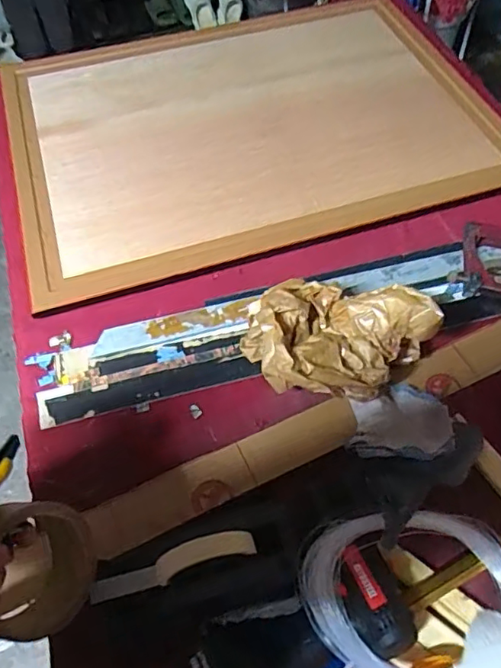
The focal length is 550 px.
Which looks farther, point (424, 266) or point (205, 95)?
point (205, 95)

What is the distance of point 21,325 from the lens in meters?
0.771

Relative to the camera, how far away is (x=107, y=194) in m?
0.904

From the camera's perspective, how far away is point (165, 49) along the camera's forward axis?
45.08 inches

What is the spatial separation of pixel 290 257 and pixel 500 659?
0.576 metres

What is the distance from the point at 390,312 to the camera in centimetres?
64.8

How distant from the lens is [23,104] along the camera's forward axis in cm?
108.1

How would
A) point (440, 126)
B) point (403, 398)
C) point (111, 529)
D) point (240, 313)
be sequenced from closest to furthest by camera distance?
1. point (111, 529)
2. point (403, 398)
3. point (240, 313)
4. point (440, 126)

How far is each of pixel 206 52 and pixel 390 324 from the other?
2.548 ft

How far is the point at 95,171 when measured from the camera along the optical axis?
0.940 m

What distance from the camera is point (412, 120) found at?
95.9 centimetres

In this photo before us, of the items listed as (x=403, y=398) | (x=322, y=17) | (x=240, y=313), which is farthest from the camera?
(x=322, y=17)

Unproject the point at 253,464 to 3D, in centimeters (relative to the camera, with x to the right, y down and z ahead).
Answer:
(0.4, 15.2, 64.1)

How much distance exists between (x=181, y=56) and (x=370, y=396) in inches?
32.98

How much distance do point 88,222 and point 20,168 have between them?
0.165m

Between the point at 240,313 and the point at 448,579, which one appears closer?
the point at 448,579

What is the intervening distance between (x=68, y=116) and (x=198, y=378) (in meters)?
0.608

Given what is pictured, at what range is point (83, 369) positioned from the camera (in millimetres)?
732

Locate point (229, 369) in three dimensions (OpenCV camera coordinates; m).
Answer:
(-0.027, 0.047, 0.730)

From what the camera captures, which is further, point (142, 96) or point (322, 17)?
point (322, 17)

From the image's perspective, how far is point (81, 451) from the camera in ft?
2.209

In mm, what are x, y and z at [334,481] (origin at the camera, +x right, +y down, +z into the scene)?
(94, 165, 610)

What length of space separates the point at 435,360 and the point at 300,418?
20.3cm
